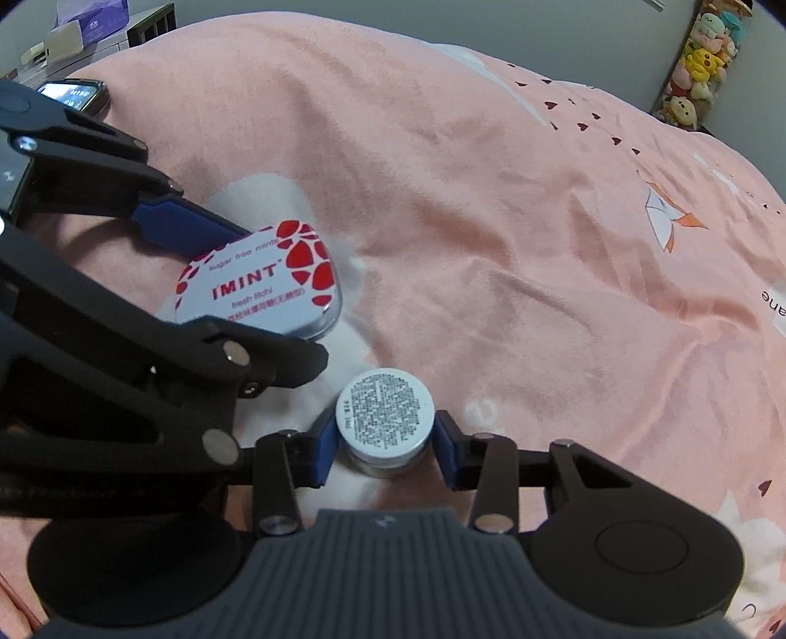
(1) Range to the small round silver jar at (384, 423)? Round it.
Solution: Close to 0.12 m.
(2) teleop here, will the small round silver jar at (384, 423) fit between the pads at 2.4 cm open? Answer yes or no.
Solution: no
